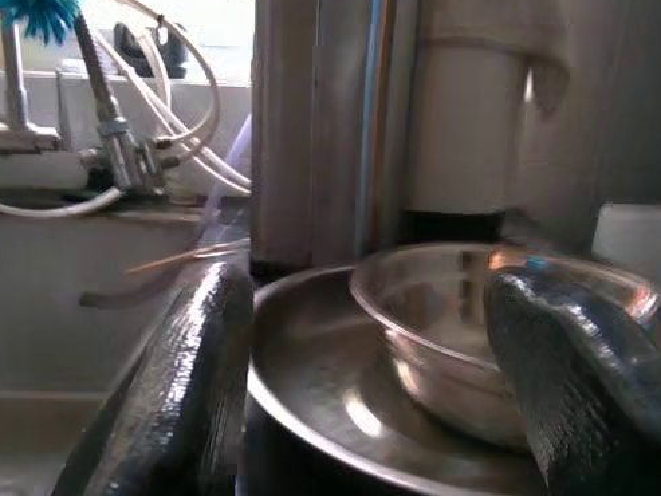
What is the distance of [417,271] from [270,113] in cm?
16.1

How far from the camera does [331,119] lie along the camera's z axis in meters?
0.33

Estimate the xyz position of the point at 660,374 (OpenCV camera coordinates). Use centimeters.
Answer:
(3.8, 1.5, 6.2)

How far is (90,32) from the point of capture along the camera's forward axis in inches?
15.41

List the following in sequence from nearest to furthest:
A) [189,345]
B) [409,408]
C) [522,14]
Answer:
[189,345] < [409,408] < [522,14]

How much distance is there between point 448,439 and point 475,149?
30.2cm

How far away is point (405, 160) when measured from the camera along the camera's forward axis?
351 mm

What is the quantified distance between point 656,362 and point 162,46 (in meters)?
0.61

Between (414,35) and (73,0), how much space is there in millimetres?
249

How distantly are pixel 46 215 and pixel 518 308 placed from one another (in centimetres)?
54.0

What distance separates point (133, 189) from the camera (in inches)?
16.27

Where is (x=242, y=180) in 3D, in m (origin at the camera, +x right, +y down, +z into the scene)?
(-0.090, -0.069, 0.532)

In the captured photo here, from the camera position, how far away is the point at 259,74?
0.35m

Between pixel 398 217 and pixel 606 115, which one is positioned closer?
pixel 398 217

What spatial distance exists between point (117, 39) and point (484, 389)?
58.9cm

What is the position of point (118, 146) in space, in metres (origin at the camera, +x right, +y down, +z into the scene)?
(-0.165, -0.079, 0.403)

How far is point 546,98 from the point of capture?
438 mm

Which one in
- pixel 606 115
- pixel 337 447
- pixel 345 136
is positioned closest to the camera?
pixel 337 447

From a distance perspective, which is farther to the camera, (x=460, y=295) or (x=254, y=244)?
(x=254, y=244)

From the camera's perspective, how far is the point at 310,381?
0.780 feet

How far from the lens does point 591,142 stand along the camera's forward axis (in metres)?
0.61

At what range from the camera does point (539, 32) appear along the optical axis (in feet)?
1.37

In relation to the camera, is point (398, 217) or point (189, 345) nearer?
point (189, 345)
